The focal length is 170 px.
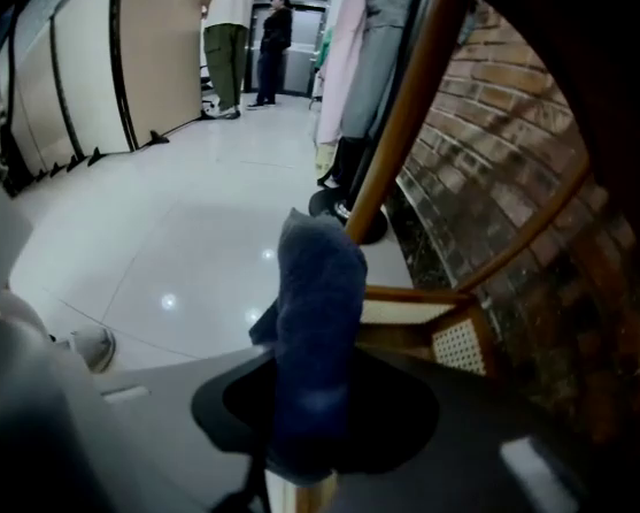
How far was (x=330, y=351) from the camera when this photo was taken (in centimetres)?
7.0

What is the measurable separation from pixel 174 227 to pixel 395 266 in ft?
2.21

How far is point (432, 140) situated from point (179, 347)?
843 millimetres

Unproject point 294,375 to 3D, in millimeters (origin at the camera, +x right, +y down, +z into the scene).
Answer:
(-11, 53, 67)

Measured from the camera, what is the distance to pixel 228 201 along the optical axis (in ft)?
1.71

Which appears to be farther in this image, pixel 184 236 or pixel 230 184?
pixel 230 184

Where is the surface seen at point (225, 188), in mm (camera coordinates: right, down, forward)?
(-344, -254, 567)

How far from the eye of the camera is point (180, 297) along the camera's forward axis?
12.05 inches

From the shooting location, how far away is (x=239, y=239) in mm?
435

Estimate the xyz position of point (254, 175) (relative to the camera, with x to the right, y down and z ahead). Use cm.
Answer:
(-26.9, -33.7, 65.5)

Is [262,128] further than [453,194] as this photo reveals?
Yes

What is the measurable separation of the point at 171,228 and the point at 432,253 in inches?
28.77

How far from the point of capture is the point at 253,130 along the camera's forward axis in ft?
3.52

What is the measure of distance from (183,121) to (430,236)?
1.87 meters

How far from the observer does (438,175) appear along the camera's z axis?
42.4cm

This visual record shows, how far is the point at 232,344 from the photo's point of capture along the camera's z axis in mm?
281

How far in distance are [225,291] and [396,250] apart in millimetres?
514

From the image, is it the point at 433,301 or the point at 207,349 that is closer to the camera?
the point at 433,301

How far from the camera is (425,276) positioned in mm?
423

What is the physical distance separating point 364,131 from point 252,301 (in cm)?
47.0

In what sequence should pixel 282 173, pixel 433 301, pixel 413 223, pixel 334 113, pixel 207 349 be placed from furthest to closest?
pixel 282 173, pixel 413 223, pixel 334 113, pixel 207 349, pixel 433 301

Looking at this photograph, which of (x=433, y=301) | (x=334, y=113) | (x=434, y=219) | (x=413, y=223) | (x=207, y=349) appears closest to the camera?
(x=433, y=301)

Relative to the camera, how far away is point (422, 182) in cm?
49.4
